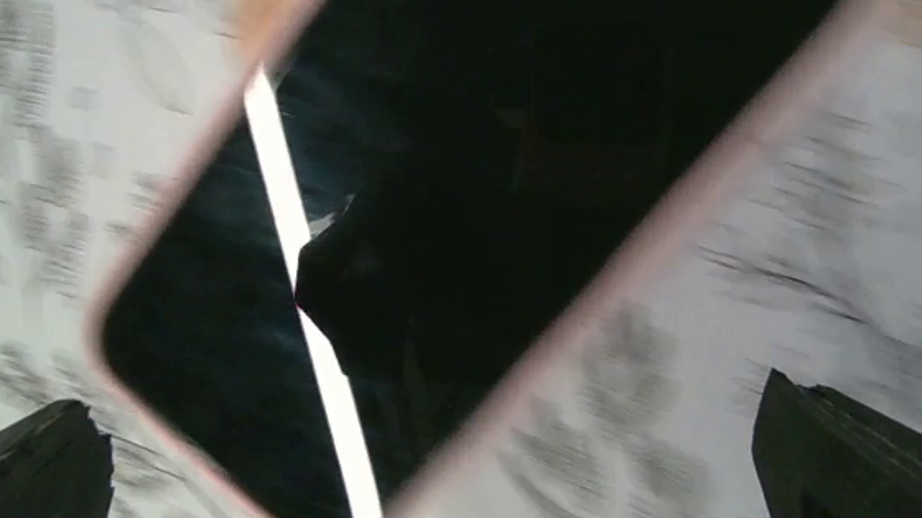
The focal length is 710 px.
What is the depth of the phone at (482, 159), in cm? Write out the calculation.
True size ≈ 7.1 cm
Opposite edges: (310, 23), (608, 259)
Size in pixels = √((608 - 310)² + (259 - 23)²) = 380 px
Distance from the camera = focal length × true size / size in pixels = 710 × 7.1 / 380 = 13.3 cm
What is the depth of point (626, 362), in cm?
13.3
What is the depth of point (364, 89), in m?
0.135
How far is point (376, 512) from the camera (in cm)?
14.8
